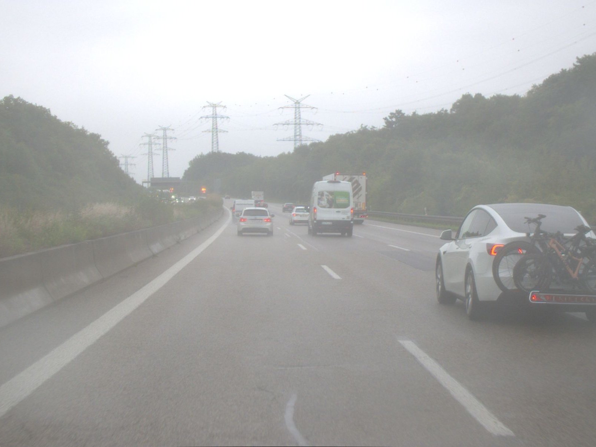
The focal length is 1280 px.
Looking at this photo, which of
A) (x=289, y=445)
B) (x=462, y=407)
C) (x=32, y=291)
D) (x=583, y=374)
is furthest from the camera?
(x=32, y=291)

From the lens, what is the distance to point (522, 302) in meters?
15.3

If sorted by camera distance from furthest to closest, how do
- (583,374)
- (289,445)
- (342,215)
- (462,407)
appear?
(342,215), (583,374), (462,407), (289,445)

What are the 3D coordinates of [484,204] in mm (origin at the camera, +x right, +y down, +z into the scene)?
(2211, -224, 15174)

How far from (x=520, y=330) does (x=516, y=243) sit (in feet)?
3.46

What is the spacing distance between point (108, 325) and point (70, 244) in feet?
17.6

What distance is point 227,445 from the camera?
822 cm

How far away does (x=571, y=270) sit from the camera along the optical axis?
15.0m

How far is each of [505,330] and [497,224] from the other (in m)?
1.26

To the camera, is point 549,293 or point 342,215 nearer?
point 549,293

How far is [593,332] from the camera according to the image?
47.0 ft

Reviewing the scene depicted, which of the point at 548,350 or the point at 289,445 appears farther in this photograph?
the point at 548,350

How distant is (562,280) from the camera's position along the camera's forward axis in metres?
15.0

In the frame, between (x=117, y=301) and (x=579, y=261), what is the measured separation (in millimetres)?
7971

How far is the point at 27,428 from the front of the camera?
8.73 m

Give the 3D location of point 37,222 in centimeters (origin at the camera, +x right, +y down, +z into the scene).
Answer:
(-458, -2, 2233)

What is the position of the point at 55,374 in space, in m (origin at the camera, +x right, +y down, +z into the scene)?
(-2.20, 1.36, 11.58)

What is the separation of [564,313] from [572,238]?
3.05ft

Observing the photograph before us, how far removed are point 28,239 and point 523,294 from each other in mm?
7825

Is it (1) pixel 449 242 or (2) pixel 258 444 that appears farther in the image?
(1) pixel 449 242

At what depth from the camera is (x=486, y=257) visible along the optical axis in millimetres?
15168

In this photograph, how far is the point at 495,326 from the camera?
49.6 ft

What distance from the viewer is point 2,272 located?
15118 millimetres
